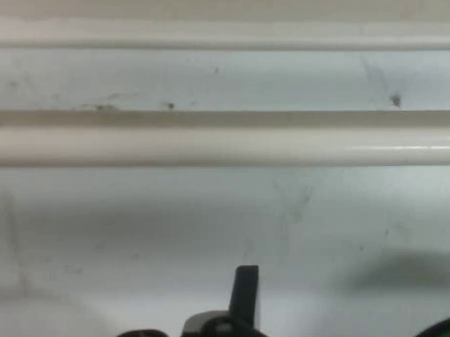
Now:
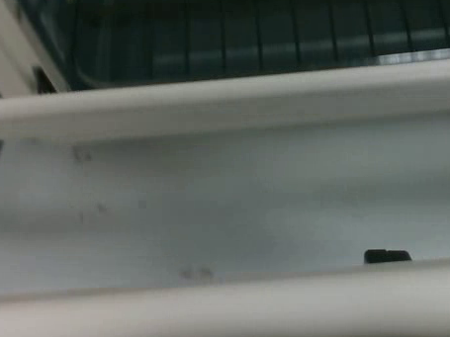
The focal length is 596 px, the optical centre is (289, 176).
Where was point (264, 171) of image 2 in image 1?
out of view
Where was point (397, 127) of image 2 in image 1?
out of view
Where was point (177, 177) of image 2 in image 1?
out of view
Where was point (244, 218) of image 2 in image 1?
out of view
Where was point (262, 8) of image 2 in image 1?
out of view
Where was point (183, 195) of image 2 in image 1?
out of view
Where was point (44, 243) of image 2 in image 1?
out of view
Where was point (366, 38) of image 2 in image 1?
out of view
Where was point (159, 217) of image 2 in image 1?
out of view
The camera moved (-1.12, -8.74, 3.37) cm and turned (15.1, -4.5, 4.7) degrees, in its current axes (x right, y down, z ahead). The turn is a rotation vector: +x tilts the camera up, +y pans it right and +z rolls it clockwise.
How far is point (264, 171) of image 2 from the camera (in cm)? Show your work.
Same point in image 1: out of view, so can't triangulate
Depth by eye ~ 39.6 cm
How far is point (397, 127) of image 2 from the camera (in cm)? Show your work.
Same point in image 1: out of view, so can't triangulate
Depth by eye ~ 40.7 cm
